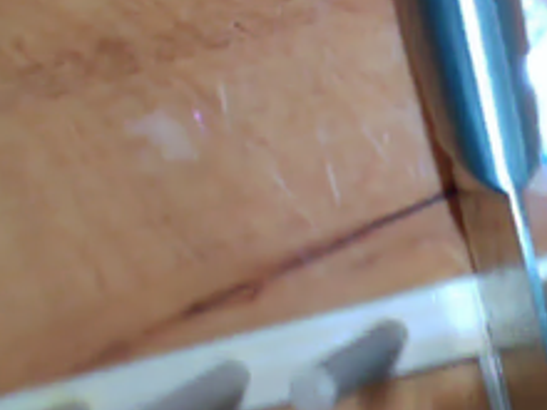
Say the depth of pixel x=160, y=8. 317 millimetres.
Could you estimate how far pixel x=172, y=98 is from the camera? 315 millimetres.
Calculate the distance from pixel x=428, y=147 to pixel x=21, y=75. 116 millimetres.
